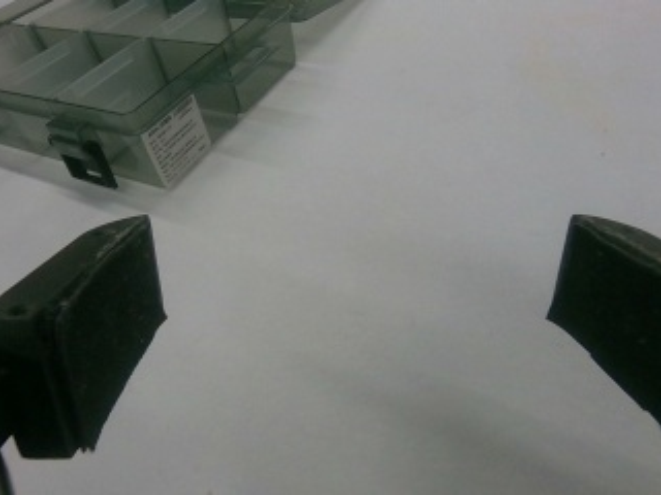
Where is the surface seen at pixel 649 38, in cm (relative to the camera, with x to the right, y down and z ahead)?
(17.3, -11.4, 24.4)

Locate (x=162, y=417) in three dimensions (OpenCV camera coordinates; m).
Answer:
(-0.051, 0.052, 0.136)

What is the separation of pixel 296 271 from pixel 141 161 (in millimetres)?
89

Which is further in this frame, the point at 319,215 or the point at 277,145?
the point at 277,145

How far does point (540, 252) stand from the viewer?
0.521 ft

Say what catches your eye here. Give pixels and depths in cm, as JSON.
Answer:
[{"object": "small white label", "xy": [172, 143], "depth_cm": 19.9}, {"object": "organizer box", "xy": [93, 79], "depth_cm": 20.8}]

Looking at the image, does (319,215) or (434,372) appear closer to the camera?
(434,372)

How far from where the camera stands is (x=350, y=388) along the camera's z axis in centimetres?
13.5

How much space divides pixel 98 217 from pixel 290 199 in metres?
0.089

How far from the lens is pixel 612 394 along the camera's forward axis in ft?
0.405

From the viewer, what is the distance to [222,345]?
15.1 centimetres

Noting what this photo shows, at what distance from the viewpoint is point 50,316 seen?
0.062 metres

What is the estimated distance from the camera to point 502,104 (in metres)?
0.222

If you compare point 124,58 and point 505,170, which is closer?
point 505,170

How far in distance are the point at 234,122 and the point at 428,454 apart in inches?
7.34

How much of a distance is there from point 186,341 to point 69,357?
91 mm

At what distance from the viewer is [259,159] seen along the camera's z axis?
0.713 ft

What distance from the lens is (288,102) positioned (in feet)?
0.818
